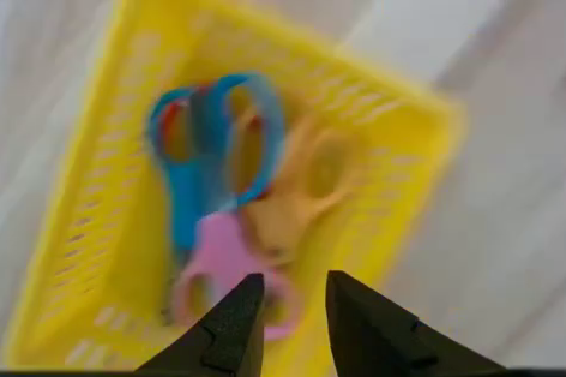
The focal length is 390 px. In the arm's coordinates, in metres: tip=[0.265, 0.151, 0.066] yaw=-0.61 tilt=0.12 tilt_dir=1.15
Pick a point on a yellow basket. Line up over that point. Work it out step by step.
Yellow basket: at (86, 325)
Going straight down, the gripper lands at: (286, 229)
Error right in the image ≈ -0.096 m
Error up in the image ≈ -0.048 m
Image right, in the arm's axes = (cos(yaw), sin(yaw)) = (cos(-0.61), sin(-0.61)) = (0.820, -0.573)
Image up, in the arm's axes = (-sin(yaw), cos(yaw)) = (0.573, 0.820)
Move = error right * image right + error up * image up = -0.096 * (0.820, -0.573) + (-0.048) * (0.573, 0.820) = (-0.106, 0.016) m
Goal = tip + move = (0.265, 0.151) + (-0.106, 0.016) = (0.159, 0.167) m
Distance to move = sqrt((-0.106)^2 + 0.016^2) = 0.107 m
Already lined up (within 0.02 m)? 0.107 >= 0.02, so no
